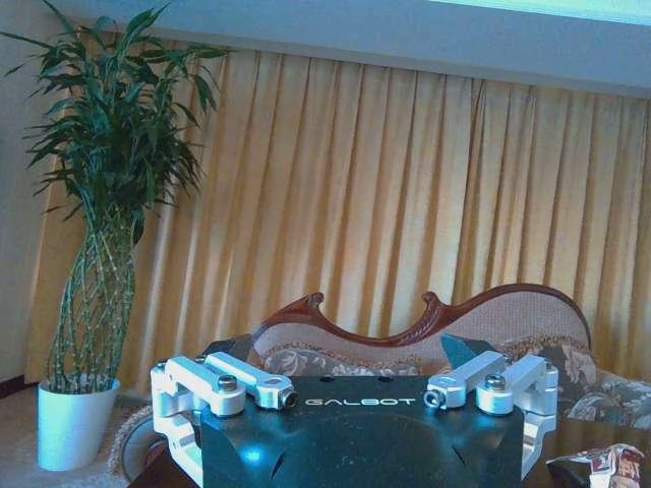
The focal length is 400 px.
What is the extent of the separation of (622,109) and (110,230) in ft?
10.217

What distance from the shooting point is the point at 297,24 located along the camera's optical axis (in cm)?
213.6

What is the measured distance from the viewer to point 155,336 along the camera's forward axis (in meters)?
2.508

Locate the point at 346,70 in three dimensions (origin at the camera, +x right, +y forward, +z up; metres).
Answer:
(0.121, 2.581, 1.149)

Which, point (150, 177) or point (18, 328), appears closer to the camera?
point (150, 177)

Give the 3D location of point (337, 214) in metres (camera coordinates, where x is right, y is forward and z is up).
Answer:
(0.061, 2.532, 0.217)

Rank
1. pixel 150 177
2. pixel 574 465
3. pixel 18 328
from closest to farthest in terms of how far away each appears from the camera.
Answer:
pixel 574 465, pixel 150 177, pixel 18 328

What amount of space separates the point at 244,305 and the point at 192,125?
1171 millimetres

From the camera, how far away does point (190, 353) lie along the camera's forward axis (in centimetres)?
245.3

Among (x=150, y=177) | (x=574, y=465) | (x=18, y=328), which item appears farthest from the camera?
(x=18, y=328)

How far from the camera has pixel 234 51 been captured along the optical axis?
257.2 centimetres

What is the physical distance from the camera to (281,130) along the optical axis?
256.9 centimetres

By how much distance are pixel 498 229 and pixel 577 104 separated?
96.4cm

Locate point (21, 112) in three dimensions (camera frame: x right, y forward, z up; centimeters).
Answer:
(-173.8, 225.8, 77.4)

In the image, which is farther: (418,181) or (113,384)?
(418,181)

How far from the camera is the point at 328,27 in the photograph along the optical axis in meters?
2.131

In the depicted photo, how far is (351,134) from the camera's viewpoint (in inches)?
100.71

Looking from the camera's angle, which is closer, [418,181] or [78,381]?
[78,381]

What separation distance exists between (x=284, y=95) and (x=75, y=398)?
2.020 meters

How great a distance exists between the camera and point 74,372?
1852 millimetres

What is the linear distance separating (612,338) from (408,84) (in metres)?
2.060

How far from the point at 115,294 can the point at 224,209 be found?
90.9 cm

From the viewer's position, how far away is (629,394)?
1.550 metres
